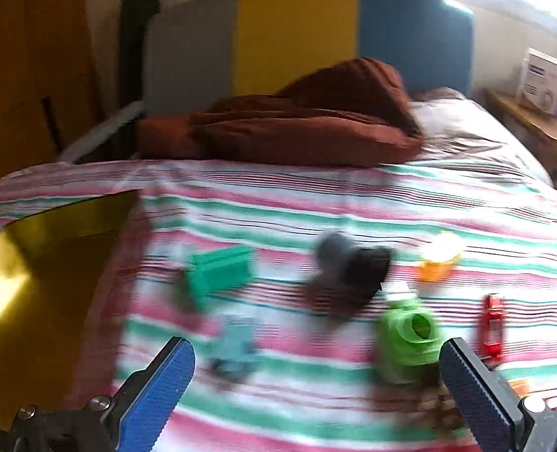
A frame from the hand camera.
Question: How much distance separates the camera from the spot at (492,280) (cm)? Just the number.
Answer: 25.1

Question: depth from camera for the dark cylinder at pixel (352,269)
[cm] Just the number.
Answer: 23.1

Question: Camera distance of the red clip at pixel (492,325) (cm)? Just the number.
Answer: 19.4

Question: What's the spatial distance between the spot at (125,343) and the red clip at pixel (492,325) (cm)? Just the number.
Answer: 31.4

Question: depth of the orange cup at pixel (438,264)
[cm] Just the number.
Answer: 24.8

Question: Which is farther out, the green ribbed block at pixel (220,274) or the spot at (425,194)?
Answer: spot at (425,194)

